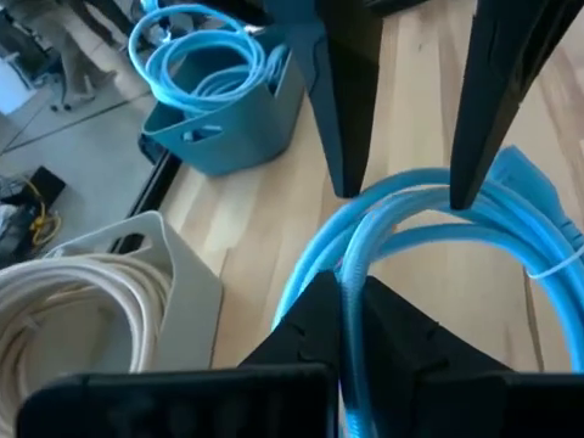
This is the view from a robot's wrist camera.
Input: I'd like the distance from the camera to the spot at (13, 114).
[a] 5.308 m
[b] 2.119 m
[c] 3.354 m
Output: a
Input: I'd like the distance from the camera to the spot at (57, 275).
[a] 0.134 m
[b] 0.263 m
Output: b
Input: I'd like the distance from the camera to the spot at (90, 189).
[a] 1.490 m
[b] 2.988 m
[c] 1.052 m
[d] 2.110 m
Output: b
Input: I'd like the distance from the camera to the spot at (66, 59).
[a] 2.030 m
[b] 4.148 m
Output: b
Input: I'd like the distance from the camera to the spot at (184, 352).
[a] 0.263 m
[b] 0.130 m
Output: a
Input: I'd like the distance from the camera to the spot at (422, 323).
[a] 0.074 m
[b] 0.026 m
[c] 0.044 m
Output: a
